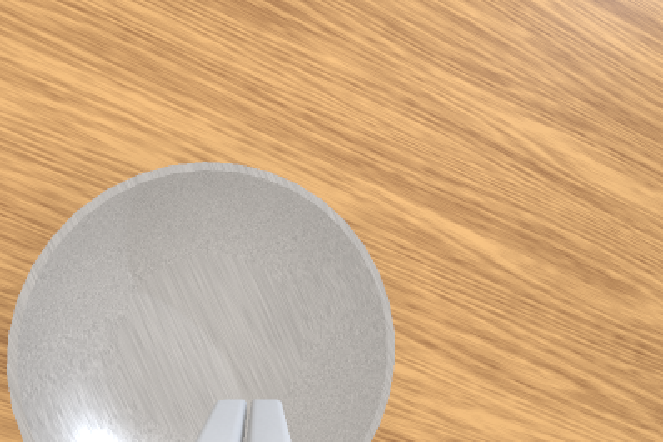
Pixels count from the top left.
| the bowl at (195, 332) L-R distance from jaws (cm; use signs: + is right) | -2.9 |
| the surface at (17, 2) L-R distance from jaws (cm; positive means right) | -9.7 |
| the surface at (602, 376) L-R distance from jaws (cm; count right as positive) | 16.1 |
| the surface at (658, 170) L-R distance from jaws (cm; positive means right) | 20.0 |
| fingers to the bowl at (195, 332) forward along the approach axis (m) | 0.081 |
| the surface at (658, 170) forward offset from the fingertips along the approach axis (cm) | 16.5 |
